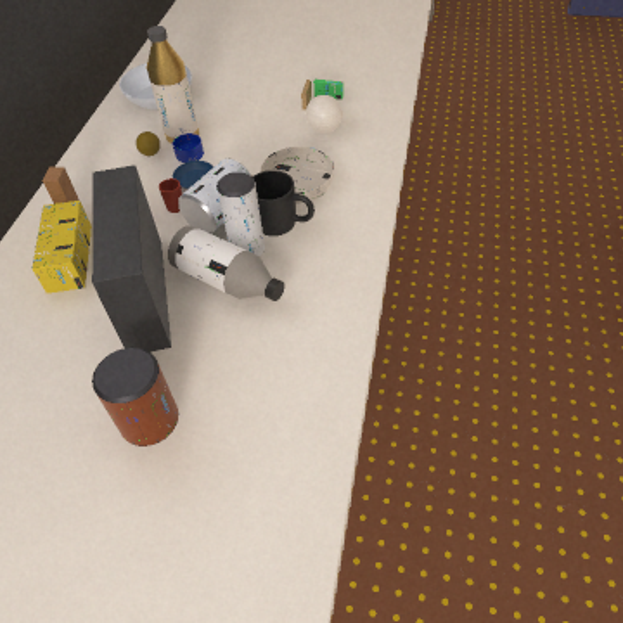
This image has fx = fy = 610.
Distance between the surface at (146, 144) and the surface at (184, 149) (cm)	6.8 cm
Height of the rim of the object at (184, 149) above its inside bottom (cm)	2.0 cm
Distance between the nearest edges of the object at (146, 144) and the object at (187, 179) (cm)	6.3 cm
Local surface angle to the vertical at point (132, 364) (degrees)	90 degrees
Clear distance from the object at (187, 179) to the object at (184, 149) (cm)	1.3 cm
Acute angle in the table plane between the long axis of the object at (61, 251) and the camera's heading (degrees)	6 degrees
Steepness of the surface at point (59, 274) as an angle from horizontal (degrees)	89 degrees
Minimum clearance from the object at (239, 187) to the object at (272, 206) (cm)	1.1 cm
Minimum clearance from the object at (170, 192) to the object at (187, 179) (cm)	2.2 cm
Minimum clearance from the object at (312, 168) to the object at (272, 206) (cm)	1.0 cm
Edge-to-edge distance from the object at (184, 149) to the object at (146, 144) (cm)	2.5 cm
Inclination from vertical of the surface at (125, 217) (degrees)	90 degrees
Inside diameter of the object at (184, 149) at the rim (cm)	4.9 cm
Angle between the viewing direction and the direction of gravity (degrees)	39 degrees
